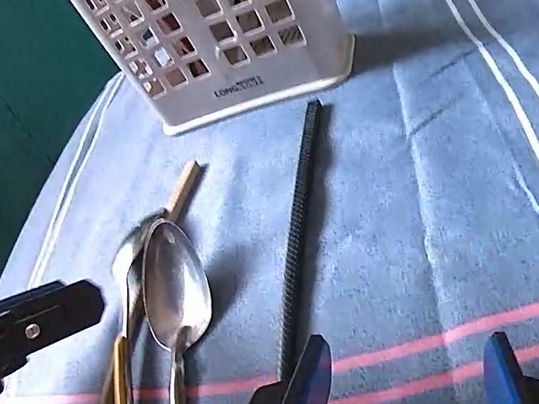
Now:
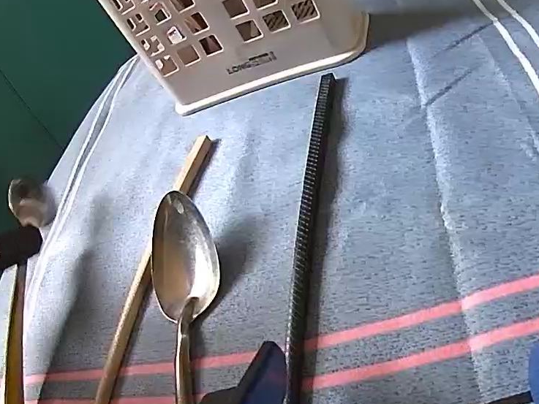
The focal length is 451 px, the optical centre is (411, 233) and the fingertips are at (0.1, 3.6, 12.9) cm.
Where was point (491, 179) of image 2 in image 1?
[473, 213]
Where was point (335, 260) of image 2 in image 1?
[323, 293]
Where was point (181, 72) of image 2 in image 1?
[168, 94]
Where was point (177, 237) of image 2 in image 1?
[169, 266]
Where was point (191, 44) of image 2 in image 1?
[178, 67]
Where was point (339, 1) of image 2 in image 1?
[325, 25]
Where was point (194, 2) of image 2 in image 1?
[182, 26]
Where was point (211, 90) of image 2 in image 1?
[199, 112]
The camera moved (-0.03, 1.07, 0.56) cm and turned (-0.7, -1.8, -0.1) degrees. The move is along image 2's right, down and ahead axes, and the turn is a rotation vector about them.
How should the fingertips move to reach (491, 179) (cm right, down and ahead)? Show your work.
In image 1: (473, 213)
Lens distortion: small
Corrected for the turn = (473, 213) rotated by (0.7, 1.8, 0.1) degrees = (488, 207)
Disparity in y = 207 - 179 = 28 px
Pixels from centre = 207 - 233 = -26 px
Depth = (focal length * move down - pixels from centre * move ahead) / disparity = (451 * 1.07 - (-26) * 0.56) / 28 = (482.57 - (-14.56)) / 28 = 497.13 / 28 = 17.8 cm
Right of the camera = (x - centre x) * depth / focal length = (491 - 411) * 17.8 / 451 = 3.2 cm
Down from the camera = (y - centre y) * depth / focal length = (179 - 233) * 17.8 / 451 = -2.1 cm
From the fingertips = (right, down, depth) - fingertips = (3.2, -2.1, 17.8) - (0.1, 3.6, 12.9) = (3.1, -5.7, 4.9) cm
If I closed now, would that point be between the fingertips? no
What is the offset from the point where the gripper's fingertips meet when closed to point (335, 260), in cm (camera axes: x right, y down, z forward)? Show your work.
In image 1: (323, 293)
Lens distortion: small
Corrected for the turn = (323, 293) rotated by (0.7, 1.8, 0.1) degrees = (338, 287)
Disparity in y = 287 - 260 = 27 px
Pixels from centre = 287 - 233 = 54 px
Depth = (focal length * move down - pixels from centre * move ahead) / disparity = (451 * 1.07 - 54 * 0.56) / 27 = (482.57 - 30.24) / 27 = 452.33 / 27 = 16.8 cm
Right of the camera = (x - centre x) * depth / focal length = (335 - 411) * 16.8 / 451 = -2.8 cm
Down from the camera = (y - centre y) * depth / focal length = (260 - 233) * 16.8 / 451 = 1.0 cm
From the fingertips = (right, down, depth) - fingertips = (-2.8, 1.0, 16.8) - (0.1, 3.6, 12.9) = (-2.9, -2.6, 3.9) cm
If I closed now, would that point be between the fingertips? no
